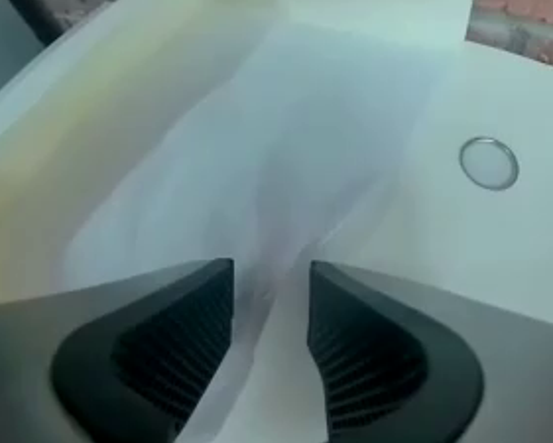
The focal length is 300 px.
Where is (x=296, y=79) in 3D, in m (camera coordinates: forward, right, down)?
(0.168, 0.013, -0.086)

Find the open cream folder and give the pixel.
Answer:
[22,144]

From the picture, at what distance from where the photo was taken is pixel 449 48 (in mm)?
149

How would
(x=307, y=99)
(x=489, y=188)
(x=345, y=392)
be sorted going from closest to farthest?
(x=345, y=392)
(x=489, y=188)
(x=307, y=99)

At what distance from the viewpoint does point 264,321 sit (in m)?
0.131

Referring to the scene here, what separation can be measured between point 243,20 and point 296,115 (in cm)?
11.3

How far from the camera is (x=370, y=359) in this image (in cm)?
8.7

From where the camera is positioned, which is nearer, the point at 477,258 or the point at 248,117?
the point at 477,258

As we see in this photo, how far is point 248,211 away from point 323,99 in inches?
3.01

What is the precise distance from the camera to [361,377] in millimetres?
92

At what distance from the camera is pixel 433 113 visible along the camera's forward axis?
0.139m

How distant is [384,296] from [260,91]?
13.9 centimetres

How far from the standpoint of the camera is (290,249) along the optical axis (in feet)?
0.455

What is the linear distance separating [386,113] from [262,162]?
7.2 centimetres

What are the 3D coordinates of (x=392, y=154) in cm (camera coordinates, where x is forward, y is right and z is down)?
(13.8, 5.7, -3.1)

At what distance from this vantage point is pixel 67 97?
0.562 feet

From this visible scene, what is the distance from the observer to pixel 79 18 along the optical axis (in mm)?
436

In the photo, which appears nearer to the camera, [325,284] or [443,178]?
[325,284]
